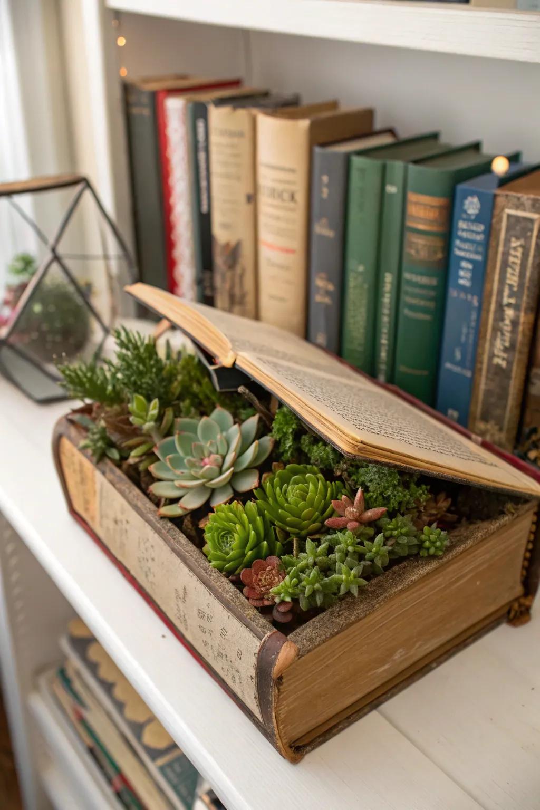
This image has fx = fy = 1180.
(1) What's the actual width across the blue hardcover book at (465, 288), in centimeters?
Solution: Around 3.0 centimeters across.
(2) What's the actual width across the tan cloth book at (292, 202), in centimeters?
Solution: Around 4.9 centimeters across.
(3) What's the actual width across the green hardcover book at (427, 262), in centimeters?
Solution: Around 3.7 centimeters across.
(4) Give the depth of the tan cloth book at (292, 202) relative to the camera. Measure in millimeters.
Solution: I'd say 1110 millimeters.
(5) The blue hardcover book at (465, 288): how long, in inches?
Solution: Around 8.3 inches long.
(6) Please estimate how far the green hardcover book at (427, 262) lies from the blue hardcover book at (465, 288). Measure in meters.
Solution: Estimated: 0.043 meters.
